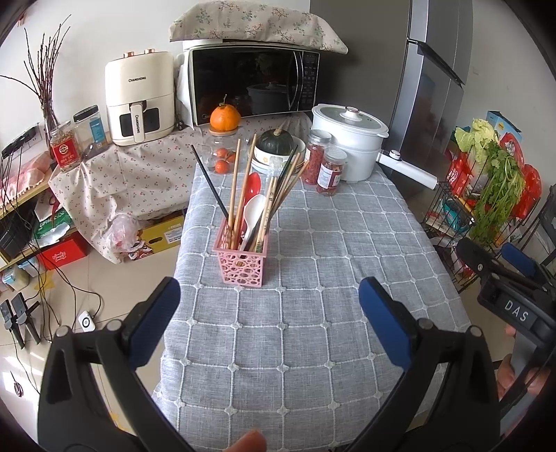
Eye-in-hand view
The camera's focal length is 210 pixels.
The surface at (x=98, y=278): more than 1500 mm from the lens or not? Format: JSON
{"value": false}
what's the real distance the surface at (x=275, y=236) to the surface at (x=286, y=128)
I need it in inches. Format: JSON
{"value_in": 20.4}
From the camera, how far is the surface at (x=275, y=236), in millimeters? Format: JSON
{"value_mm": 442}
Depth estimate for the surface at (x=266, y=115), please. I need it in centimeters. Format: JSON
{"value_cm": 71.3}
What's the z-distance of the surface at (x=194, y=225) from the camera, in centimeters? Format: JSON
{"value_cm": 45.0}
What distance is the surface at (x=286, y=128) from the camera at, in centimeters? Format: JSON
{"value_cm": 78.0}
